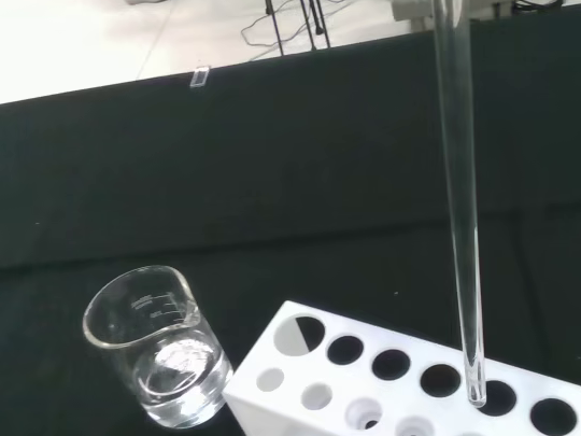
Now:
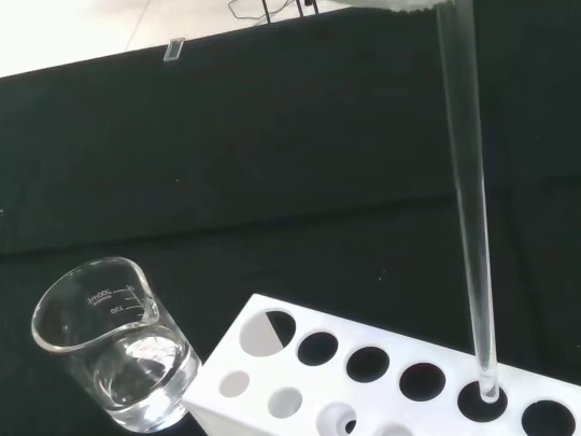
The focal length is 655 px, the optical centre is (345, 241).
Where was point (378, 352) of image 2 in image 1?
[400, 354]
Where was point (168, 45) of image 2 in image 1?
[194, 72]
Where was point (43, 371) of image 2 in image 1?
[81, 372]
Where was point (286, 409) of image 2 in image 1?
[317, 403]
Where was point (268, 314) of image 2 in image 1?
[297, 320]
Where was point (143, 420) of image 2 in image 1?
[179, 415]
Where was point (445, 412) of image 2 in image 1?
[461, 407]
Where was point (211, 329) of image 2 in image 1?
[239, 336]
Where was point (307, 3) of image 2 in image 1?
[318, 33]
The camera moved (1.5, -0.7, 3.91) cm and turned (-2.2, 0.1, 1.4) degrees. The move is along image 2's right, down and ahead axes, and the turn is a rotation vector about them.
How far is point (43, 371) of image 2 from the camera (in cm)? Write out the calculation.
Same point in image 1: (81, 372)
Lens distortion: small
Corrected for the turn = (81, 372) rotated by (2.2, -0.1, -1.4) degrees = (84, 352)
Disparity in x = 84 - 43 = 41 px
Pixels from centre = 84 - 345 = -261 px
Depth = (focal length * move right - pixels from centre * move ahead) / disparity = (655 * 1.5 - (-261) * 3.91) / 41 = (982.5 - (-1020.51)) / 41 = 2003.01 / 41 = 48.9 cm
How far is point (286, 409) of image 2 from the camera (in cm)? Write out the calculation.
Same point in image 1: (317, 403)
Lens distortion: small
Corrected for the turn = (317, 403) rotated by (2.2, -0.1, -1.4) degrees = (320, 377)
Disparity in x = 320 - 286 = 34 px
Pixels from centre = 320 - 345 = -25 px
Depth = (focal length * move right - pixels from centre * move ahead) / disparity = (655 * 1.5 - (-25) * 3.91) / 34 = (982.5 - (-97.75)) / 34 = 1080.25 / 34 = 31.8 cm
